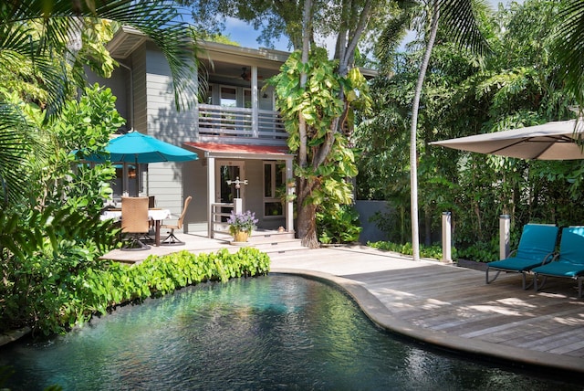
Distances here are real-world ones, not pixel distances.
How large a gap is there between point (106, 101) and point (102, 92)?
13cm

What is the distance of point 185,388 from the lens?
4277 mm

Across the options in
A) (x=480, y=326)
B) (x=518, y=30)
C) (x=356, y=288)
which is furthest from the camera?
(x=518, y=30)

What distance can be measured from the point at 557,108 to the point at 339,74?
5.73 meters

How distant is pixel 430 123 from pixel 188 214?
7.57m

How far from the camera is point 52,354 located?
17.0ft

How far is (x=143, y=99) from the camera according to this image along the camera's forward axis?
1414 centimetres

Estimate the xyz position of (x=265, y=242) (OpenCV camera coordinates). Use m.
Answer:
(-0.74, 1.29, 12.83)

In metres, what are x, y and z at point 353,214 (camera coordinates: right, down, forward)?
(1.93, 0.59, 14.67)

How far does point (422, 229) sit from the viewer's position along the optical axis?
547 inches

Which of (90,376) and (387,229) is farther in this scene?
(387,229)

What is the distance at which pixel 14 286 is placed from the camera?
224 inches

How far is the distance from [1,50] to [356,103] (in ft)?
33.3

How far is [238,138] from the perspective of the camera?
1516cm

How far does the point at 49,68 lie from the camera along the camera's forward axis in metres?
5.13

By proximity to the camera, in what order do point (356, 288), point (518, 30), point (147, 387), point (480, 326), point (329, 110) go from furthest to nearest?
1. point (329, 110)
2. point (518, 30)
3. point (356, 288)
4. point (480, 326)
5. point (147, 387)

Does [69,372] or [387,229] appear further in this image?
[387,229]

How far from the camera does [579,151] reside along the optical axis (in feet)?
24.9

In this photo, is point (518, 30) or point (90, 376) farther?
point (518, 30)

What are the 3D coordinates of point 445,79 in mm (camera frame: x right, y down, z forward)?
(3865, -2902, 11773)

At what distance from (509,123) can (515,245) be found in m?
2.71

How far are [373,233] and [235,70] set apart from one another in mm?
7286

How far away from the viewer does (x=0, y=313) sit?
5.65 metres
